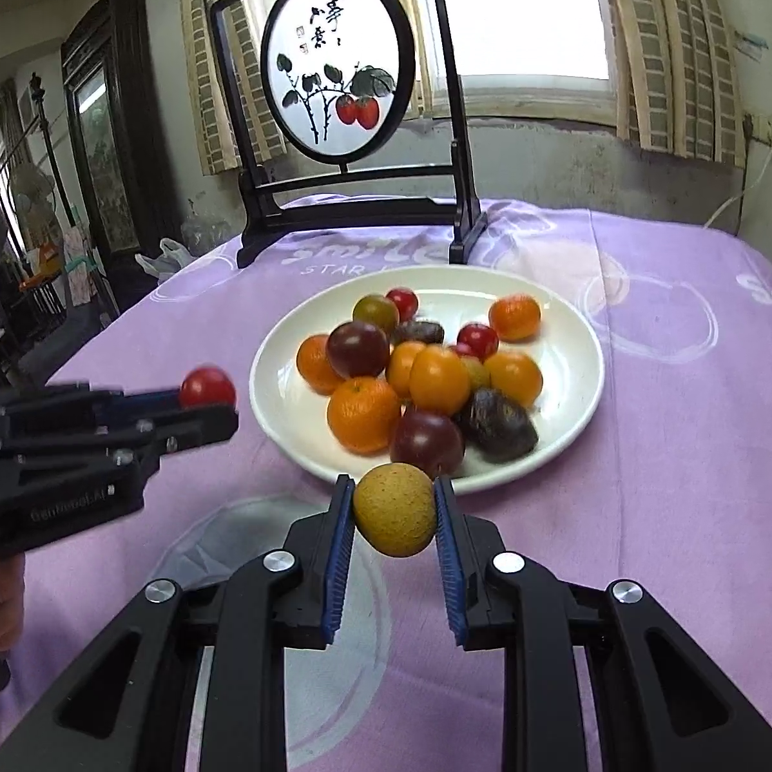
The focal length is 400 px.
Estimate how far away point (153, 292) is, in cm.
52.3
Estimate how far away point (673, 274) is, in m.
0.345
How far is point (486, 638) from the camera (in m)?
0.064
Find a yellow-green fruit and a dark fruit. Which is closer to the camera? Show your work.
Yellow-green fruit: pixel (394, 501), depth ≈ 10.5 cm
Dark fruit: pixel (358, 347), depth ≈ 24.1 cm
Depths: 10.5 < 24.1
Closer: yellow-green fruit
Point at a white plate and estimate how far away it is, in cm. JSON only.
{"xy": [455, 295], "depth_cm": 35.8}
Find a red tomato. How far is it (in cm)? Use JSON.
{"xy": [207, 385], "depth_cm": 16.2}
